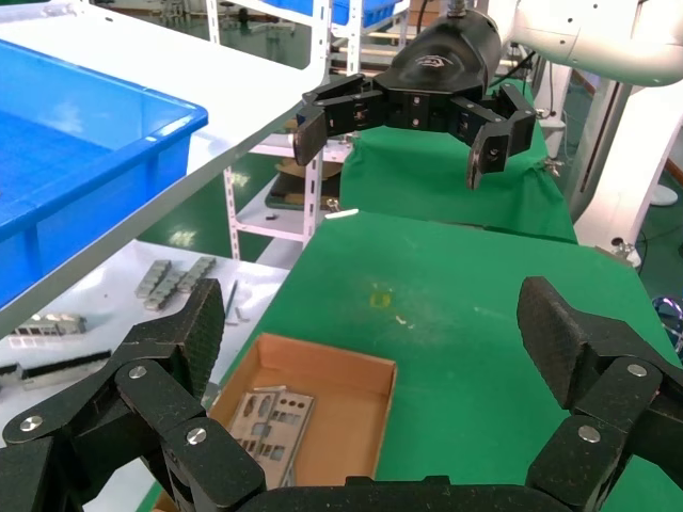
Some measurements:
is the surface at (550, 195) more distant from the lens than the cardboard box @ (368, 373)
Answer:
Yes.
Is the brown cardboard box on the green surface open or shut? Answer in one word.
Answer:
Open
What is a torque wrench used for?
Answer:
Tightening bolts to a set torque
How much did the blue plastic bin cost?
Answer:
The photo doesn't show what the blue bin cost, so I can't tell.
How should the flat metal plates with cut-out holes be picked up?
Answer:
Grip by the edges, gently
